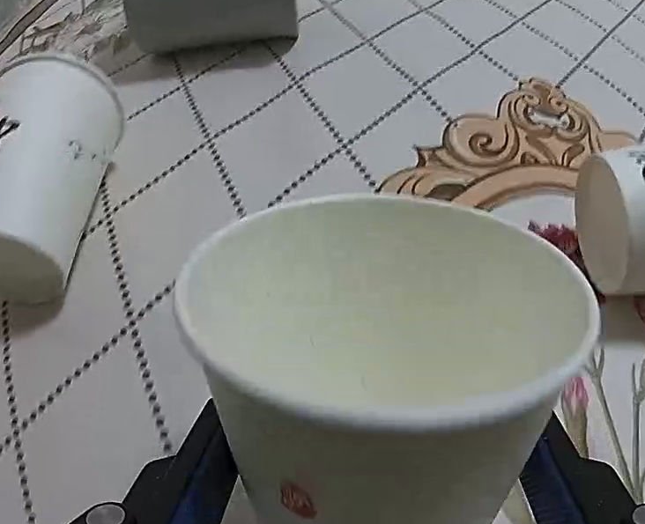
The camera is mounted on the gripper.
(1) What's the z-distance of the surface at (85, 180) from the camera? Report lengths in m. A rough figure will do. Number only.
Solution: 0.21
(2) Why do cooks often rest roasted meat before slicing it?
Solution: Resting helps the meat keep more of its juices when it is cut.
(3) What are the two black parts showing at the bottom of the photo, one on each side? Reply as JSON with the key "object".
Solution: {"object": "gripper fingers"}
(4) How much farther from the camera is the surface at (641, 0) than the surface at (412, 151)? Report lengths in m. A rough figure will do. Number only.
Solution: 0.13
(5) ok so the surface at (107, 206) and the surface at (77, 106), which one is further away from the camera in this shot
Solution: surface at (107, 206)
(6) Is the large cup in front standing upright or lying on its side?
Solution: The large cup in front is standing upright.
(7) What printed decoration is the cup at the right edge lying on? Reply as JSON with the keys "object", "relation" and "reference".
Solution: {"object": "white cup at the right edge", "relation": "on", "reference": "ornate gold frame design with flowers"}
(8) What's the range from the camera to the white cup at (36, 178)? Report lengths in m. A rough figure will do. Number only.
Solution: 0.19
